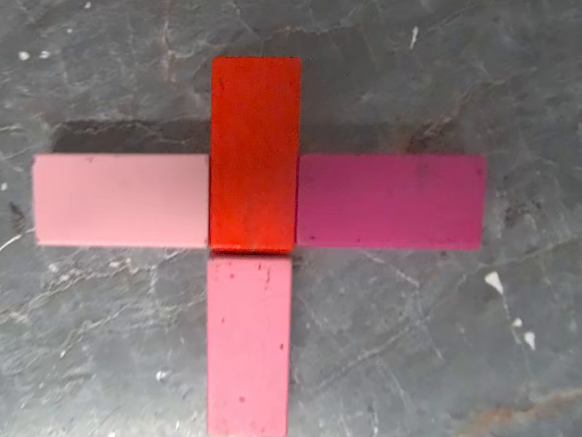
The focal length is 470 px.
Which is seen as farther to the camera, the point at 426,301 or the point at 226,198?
the point at 426,301

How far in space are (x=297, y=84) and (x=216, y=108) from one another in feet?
0.089

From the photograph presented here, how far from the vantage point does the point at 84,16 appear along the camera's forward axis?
0.526 feet

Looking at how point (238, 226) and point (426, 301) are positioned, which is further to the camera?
point (426, 301)

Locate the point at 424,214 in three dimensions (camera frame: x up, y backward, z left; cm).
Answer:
(0.1, -16.3, -4.2)

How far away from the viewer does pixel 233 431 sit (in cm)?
16.4

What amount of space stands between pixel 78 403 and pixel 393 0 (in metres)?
0.180

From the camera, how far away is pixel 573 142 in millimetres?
181

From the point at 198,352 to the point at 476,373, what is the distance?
0.104 metres

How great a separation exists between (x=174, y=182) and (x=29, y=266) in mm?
68

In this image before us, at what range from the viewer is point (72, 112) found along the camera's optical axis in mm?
163

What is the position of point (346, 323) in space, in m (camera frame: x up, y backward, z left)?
(-0.037, -0.180, -0.019)

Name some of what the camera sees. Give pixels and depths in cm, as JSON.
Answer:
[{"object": "red block", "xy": [254, 157], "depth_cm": 15.6}, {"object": "light pink block", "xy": [121, 203], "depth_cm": 15.3}, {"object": "magenta block", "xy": [393, 203], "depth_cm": 16.2}]

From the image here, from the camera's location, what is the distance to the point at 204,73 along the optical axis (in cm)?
16.6

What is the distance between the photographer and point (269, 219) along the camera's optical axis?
0.158m

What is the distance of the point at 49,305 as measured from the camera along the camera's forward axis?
0.169 metres

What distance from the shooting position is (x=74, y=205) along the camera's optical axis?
0.152m
